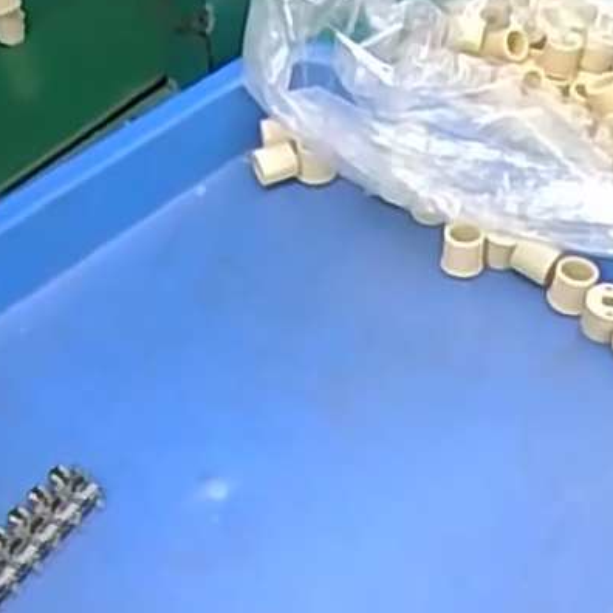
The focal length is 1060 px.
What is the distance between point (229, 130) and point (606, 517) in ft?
0.873

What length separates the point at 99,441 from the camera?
1.428 ft

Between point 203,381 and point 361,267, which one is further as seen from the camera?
point 361,267

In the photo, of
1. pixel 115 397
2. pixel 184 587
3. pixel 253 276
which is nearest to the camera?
pixel 184 587

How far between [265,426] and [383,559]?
0.076 meters

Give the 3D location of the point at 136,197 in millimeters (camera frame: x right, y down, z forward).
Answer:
(-83, -54, 525)

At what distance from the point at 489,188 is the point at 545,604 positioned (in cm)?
18.5

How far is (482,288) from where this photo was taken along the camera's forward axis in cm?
49.3

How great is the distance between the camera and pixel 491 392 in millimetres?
457

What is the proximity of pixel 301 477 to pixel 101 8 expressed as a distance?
1.295ft

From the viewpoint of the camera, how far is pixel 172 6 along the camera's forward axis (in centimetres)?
56.4

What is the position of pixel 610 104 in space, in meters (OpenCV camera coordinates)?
(0.156, -0.103, 0.543)

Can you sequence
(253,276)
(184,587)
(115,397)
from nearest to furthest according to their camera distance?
(184,587) < (115,397) < (253,276)

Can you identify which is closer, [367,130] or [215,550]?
[215,550]

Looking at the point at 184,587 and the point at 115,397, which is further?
the point at 115,397

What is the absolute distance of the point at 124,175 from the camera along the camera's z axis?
0.514 m

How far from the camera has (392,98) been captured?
486 millimetres

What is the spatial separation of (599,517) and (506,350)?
3.45 inches

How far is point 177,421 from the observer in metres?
0.442

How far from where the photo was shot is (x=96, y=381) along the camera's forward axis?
0.457 meters

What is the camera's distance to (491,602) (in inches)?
15.55

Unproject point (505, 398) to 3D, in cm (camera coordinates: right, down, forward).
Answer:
(8.6, 4.0, 45.5)

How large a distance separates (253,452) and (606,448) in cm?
14.6
